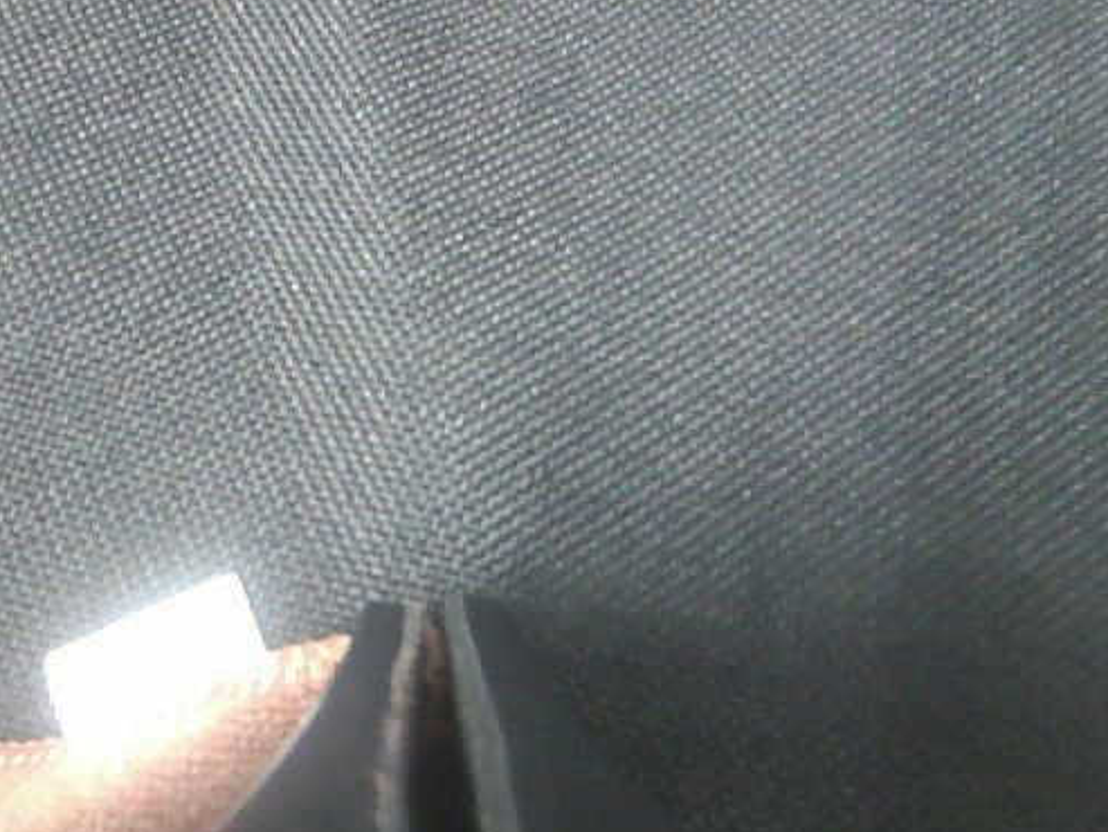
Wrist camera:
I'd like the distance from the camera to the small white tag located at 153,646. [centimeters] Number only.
12.7
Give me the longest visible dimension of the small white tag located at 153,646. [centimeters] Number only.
2.5
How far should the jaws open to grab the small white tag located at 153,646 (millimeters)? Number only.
10
